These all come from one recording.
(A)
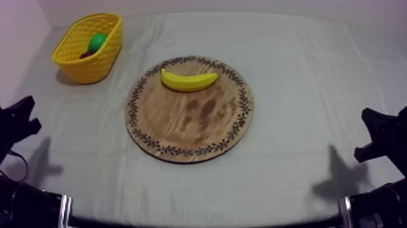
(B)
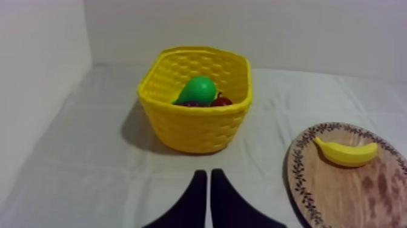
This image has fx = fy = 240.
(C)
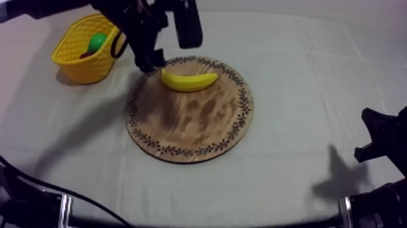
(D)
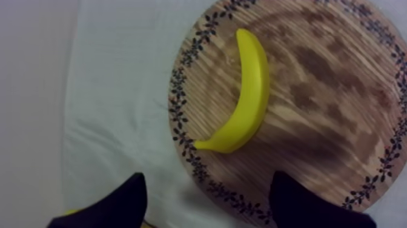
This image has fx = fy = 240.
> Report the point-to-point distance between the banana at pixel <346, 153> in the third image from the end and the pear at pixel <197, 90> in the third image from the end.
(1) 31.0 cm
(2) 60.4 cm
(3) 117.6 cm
(1) 31.0 cm
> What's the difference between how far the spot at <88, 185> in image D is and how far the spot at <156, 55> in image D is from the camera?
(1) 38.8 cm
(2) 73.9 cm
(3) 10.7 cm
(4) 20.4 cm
(3) 10.7 cm
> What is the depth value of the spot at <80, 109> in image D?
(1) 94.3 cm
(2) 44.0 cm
(2) 44.0 cm
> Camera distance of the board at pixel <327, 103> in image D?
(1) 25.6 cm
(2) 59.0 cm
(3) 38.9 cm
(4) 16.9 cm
(1) 25.6 cm
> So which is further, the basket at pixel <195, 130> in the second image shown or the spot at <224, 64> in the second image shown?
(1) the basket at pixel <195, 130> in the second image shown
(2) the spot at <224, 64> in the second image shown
(2) the spot at <224, 64> in the second image shown
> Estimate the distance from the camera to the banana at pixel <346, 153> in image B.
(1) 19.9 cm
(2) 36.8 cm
(2) 36.8 cm
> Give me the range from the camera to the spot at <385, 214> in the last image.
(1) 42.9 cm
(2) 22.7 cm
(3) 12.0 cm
(2) 22.7 cm
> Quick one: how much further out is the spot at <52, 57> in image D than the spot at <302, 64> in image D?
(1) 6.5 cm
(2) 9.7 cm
(2) 9.7 cm
